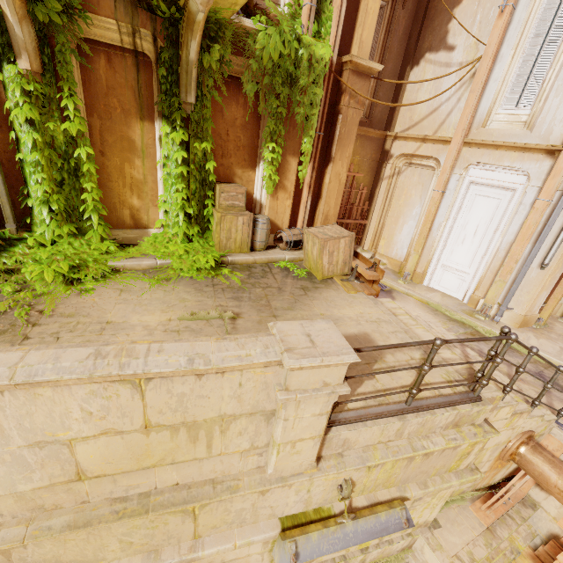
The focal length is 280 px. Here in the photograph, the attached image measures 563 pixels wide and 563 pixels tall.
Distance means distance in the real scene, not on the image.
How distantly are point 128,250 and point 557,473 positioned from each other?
8480 mm

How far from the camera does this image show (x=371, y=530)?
10.5 ft

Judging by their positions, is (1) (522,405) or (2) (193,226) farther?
(2) (193,226)

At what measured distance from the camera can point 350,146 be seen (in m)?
7.45

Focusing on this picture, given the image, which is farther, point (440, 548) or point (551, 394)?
point (551, 394)

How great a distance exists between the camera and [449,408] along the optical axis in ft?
11.4

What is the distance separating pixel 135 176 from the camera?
19.5ft

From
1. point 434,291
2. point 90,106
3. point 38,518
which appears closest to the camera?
point 38,518

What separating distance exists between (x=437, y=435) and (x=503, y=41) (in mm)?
9679

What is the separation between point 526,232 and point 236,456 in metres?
8.69

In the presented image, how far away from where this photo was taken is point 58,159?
4.96 m

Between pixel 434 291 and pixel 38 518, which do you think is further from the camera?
pixel 434 291

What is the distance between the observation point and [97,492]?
238 centimetres

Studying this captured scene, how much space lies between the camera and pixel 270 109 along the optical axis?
20.0 ft

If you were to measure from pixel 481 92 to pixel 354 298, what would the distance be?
6832 mm

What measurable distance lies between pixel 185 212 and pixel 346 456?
217 inches

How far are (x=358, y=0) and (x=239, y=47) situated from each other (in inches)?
127

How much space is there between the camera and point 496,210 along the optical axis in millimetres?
8016

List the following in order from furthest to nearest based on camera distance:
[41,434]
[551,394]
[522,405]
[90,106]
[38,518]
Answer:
[551,394] → [90,106] → [522,405] → [38,518] → [41,434]

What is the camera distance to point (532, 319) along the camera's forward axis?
7.98m

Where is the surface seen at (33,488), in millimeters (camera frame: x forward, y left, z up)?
(2158, 1899, -1588)

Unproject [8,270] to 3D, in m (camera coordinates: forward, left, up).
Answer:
(4.71, 4.57, 0.18)

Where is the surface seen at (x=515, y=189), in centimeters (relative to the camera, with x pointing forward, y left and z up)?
(758, -629, 248)
